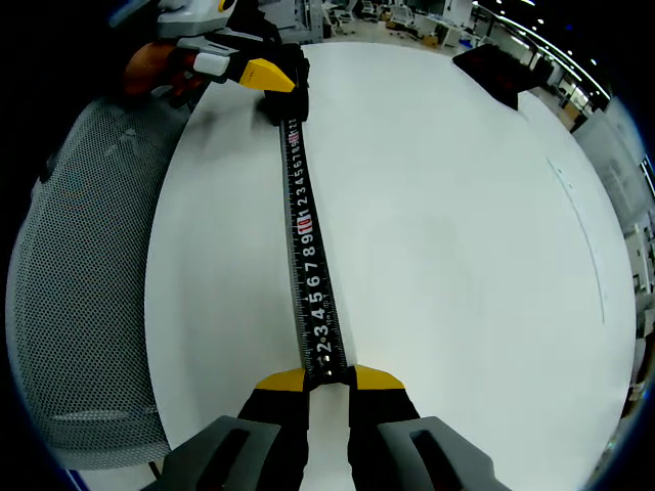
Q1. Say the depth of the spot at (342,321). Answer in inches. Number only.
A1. 5.2

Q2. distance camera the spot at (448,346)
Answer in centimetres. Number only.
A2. 12.5

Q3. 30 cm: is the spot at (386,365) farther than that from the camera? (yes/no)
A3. no

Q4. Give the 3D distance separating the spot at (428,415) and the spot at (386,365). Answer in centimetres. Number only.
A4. 5.3

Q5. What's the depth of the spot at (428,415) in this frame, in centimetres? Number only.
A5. 11.0

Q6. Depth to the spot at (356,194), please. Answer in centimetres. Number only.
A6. 16.1

